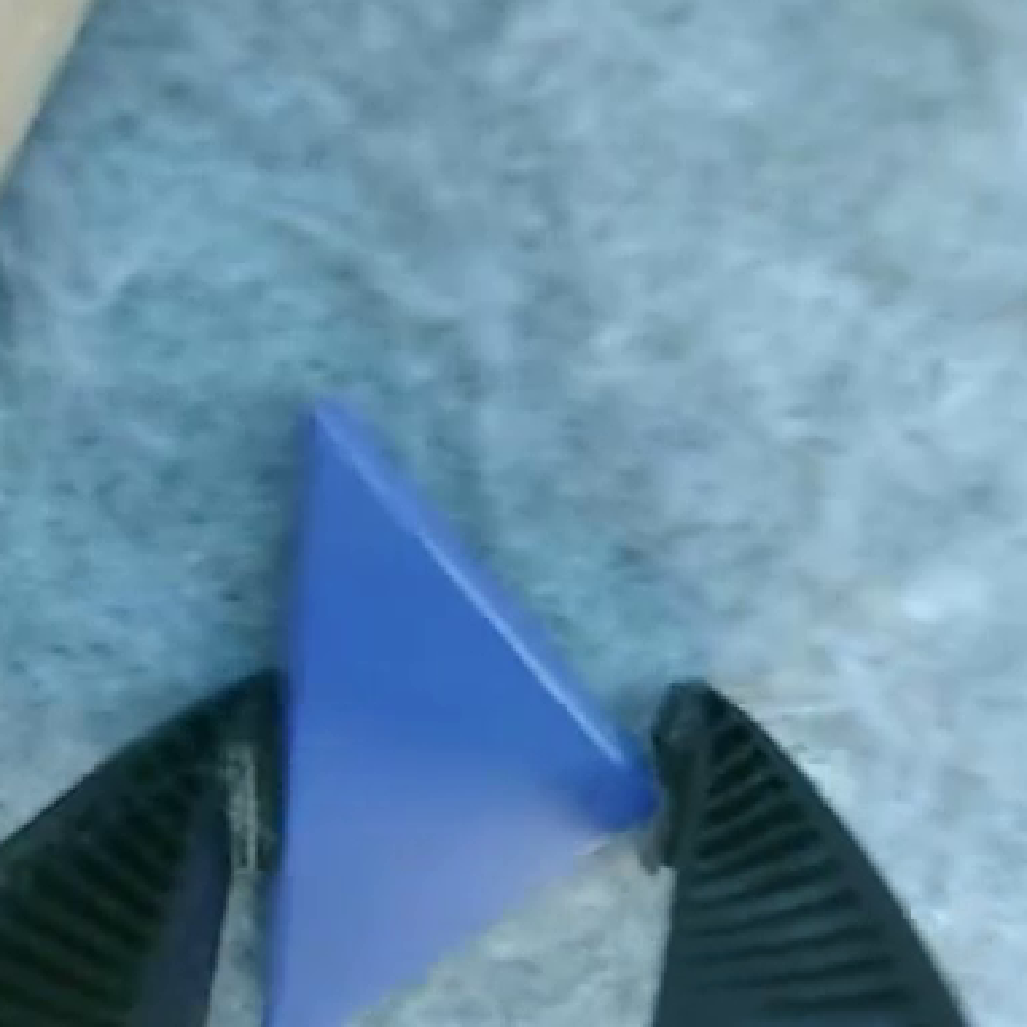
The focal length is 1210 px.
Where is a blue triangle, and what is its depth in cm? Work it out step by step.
Position in the image: (393, 651)
Edge pixels: (282, 731), (639, 749)
Apparent size = √((639 − 282)² + (749 − 731)²) = 357 px
Real size ≈ 3.1 cm
Distance from the camera = focal length × real size / apparent size = 1210 × 3.1 / 357 = 10.5 cm
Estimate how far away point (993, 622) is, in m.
0.11
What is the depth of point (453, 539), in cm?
10.2
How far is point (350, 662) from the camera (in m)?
0.10
